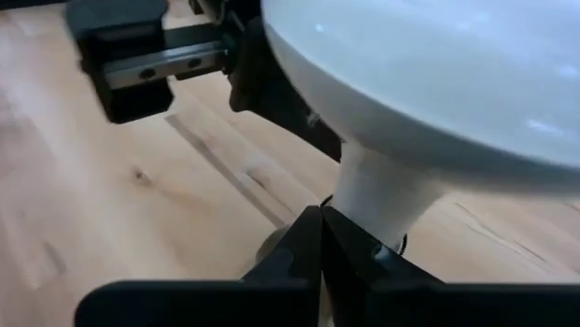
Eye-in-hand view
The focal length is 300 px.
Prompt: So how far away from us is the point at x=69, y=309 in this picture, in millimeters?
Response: Close to 158 millimeters.

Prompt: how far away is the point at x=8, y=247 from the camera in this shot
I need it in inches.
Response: That's 7.0 inches.

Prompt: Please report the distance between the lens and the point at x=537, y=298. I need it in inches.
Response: That's 1.3 inches.

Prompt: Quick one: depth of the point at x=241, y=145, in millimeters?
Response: The point at x=241, y=145 sits about 262 millimeters away.

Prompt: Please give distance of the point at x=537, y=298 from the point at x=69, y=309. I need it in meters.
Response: Best guess: 0.200 meters.

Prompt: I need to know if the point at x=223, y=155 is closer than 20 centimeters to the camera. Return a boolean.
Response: false

